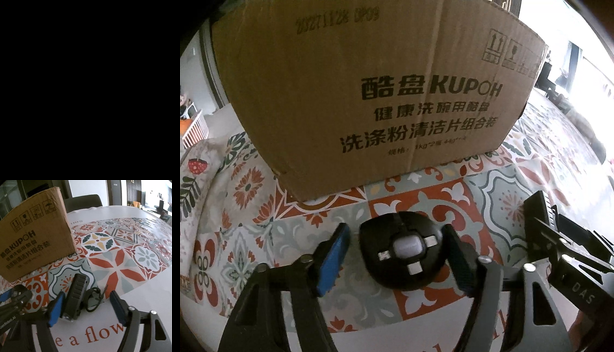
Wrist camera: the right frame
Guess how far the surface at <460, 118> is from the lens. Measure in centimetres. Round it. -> approximately 11 centimetres
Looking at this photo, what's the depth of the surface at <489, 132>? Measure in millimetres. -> approximately 138 millimetres
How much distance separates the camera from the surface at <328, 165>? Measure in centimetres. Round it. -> approximately 11 centimetres
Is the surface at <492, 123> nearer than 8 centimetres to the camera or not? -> nope
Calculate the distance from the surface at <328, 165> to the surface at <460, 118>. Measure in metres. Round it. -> approximately 0.10 metres
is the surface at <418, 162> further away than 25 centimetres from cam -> nope
